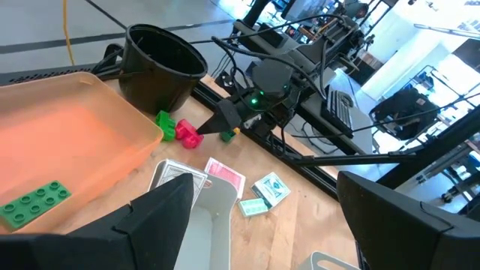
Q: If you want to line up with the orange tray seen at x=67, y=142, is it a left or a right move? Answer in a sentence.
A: To center on the orange tray seen at x=67, y=142, the arm must translate left.
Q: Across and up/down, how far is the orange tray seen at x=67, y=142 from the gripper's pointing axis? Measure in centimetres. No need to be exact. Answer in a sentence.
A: The sideways and vertical offset from the gripper's axis to the orange tray seen at x=67, y=142 is 29cm to the left and 8cm down.
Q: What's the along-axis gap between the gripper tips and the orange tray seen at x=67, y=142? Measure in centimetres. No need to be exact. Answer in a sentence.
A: The axial distance from the jaws to the orange tray seen at x=67, y=142 is 26cm.
